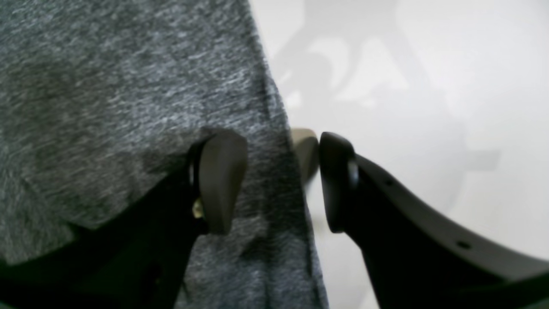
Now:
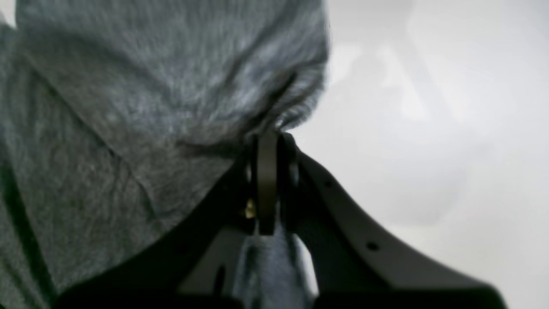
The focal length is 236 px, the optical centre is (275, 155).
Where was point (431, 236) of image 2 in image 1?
[455, 203]
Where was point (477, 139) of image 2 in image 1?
[506, 73]
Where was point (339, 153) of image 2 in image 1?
[332, 112]
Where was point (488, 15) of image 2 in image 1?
out of view
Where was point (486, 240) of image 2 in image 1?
[522, 200]
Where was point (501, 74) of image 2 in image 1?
out of view
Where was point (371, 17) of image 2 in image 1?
out of view
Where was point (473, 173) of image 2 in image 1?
[504, 118]
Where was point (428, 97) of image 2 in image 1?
[440, 22]
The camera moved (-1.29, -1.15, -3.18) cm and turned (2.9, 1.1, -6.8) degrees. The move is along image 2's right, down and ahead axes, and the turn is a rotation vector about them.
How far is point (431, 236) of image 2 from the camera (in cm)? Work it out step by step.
Match in image 1: (455, 203)
Lens distortion: small
Without the rotation = (455, 203) rotated by (-2.9, -1.1, 6.8) degrees = (443, 236)
Parallax in x = 443 - 431 = 12 px
Pixels from centre = 443 - 275 = 168 px
Depth = (focal length · move right - pixels from centre · move ahead) / parallax = (236 · (-1.29) - 168 · (-3.18)) / 12 = (-304.44 - (-534.24)) / 12 = 229.8 / 12 = 19.2 cm
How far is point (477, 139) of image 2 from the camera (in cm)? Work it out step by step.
Match in image 1: (506, 73)
Lens distortion: small
Without the rotation = (506, 73) rotated by (-2.9, -1.1, 6.8) degrees = (501, 114)
Parallax in y = 114 - 139 = -25 px
Pixels from centre = 114 - 155 = -41 px
Depth = (focal length · move down - pixels from centre · move ahead) / parallax = (236 · (-1.15) - (-41) · (-3.18)) / (-25) = (-271.4 - 130.38) / (-25) = -401.78 / (-25) = 16.1 cm
